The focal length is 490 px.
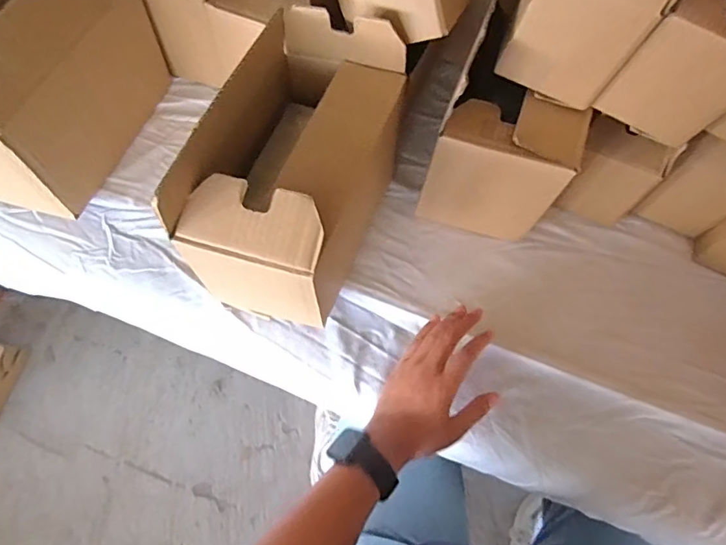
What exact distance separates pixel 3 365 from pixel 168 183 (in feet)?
3.193

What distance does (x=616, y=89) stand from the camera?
45.3cm

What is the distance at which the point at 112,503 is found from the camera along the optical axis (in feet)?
3.400

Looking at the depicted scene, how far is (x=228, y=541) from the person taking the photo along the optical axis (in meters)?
1.016

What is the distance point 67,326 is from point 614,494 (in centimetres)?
117.3

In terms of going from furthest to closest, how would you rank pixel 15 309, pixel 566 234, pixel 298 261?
pixel 15 309
pixel 566 234
pixel 298 261

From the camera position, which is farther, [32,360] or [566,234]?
[32,360]

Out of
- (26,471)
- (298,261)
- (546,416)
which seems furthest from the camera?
(26,471)

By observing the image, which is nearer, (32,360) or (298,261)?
(298,261)

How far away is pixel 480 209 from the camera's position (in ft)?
1.791

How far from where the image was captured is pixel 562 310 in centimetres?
57.4

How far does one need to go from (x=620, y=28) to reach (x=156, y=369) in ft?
3.570

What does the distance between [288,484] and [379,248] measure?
0.714m

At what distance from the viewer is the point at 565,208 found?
2.038 ft

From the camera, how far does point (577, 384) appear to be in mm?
537

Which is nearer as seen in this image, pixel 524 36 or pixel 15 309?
pixel 524 36

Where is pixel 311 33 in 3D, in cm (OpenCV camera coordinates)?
(-5.0, -22.8, 45.0)

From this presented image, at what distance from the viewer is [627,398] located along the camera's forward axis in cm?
53.6

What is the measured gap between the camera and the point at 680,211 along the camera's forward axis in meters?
0.584

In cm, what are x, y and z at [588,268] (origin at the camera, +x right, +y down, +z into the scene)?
(26.8, -0.6, 59.7)

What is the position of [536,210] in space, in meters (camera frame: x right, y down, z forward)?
(0.183, -0.067, 0.523)

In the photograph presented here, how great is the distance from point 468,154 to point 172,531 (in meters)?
0.982

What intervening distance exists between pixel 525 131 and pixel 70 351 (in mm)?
1125
